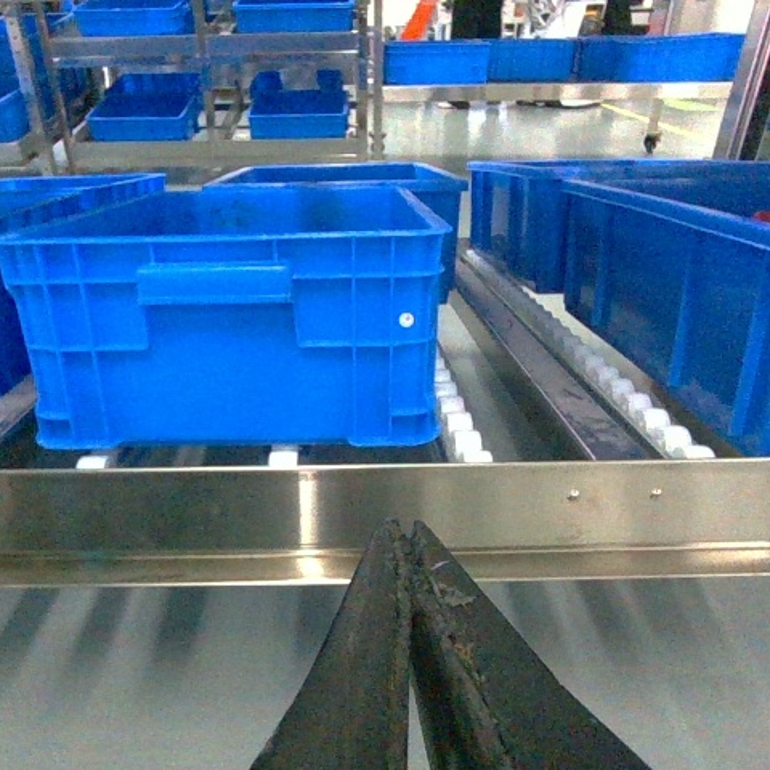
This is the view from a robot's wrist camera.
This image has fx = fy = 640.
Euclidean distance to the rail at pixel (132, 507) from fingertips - 38.3 cm
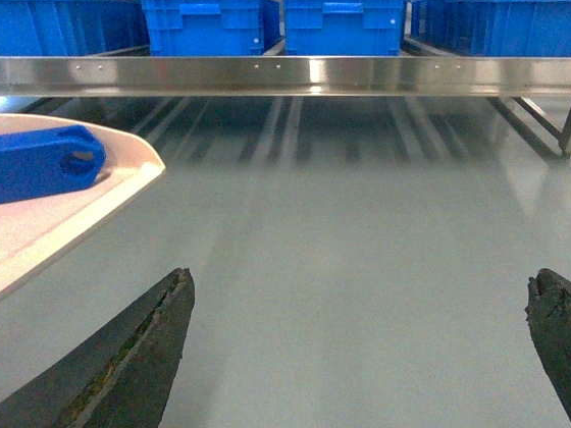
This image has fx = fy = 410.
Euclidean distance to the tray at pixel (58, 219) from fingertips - 26.0 cm
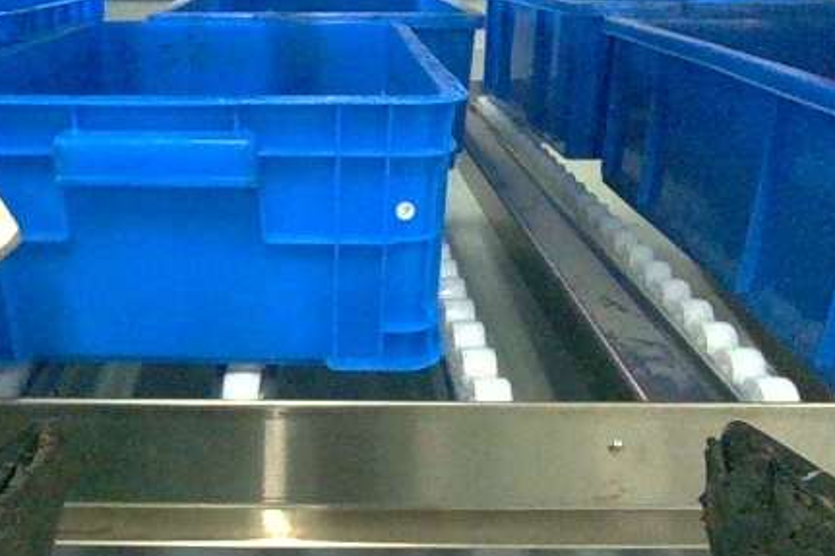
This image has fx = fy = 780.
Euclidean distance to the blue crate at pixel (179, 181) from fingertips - 30.9 cm
